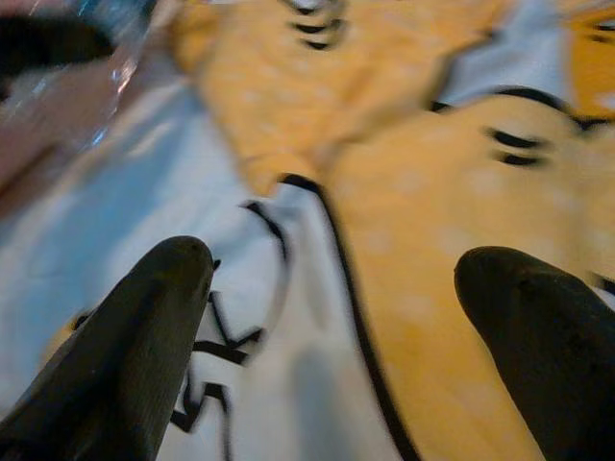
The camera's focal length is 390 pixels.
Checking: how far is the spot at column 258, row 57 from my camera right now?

291 millimetres

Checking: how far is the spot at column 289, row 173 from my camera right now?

194 millimetres

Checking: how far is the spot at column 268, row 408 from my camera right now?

151 millimetres

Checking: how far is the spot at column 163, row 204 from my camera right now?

265 millimetres

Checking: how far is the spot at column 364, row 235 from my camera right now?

154 millimetres

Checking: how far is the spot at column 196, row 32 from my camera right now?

356 millimetres

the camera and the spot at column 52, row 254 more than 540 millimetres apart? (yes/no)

no

